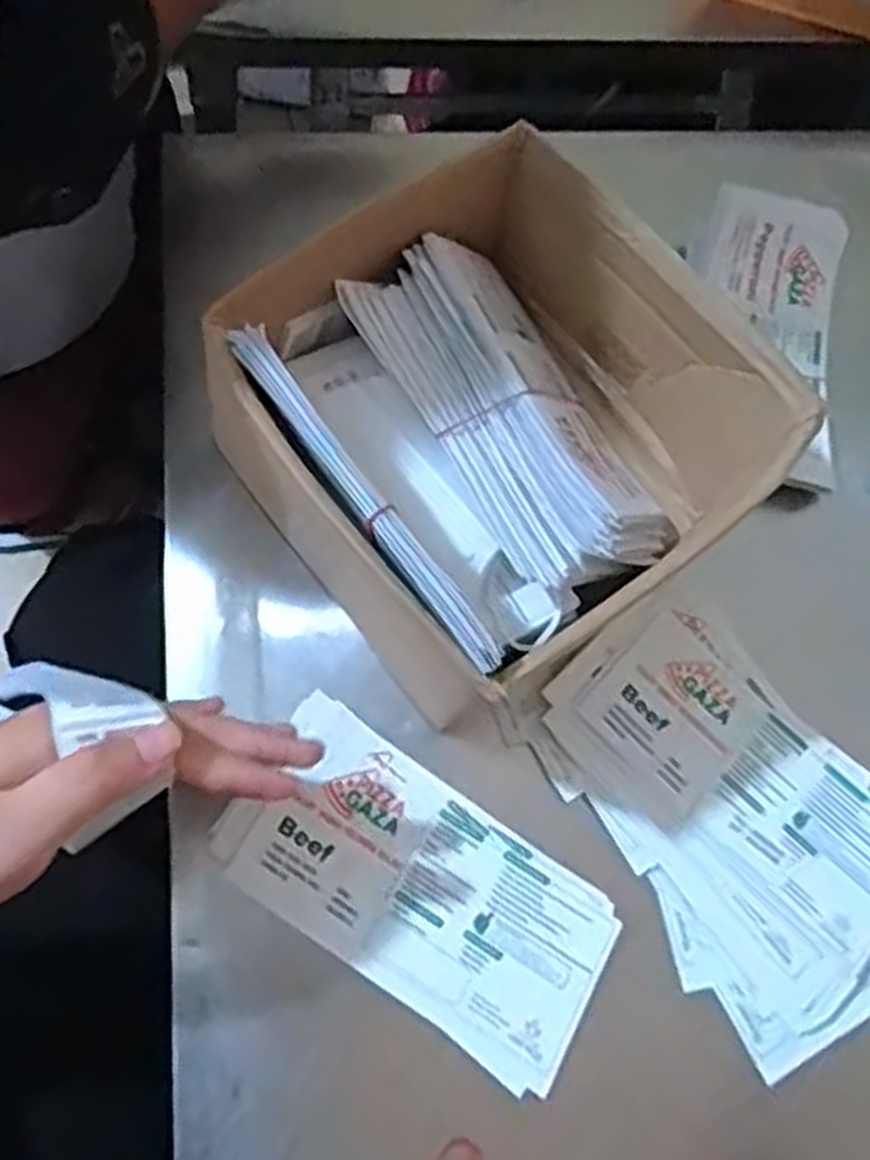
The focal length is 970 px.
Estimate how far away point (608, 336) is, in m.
0.364
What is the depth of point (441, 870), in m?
0.388
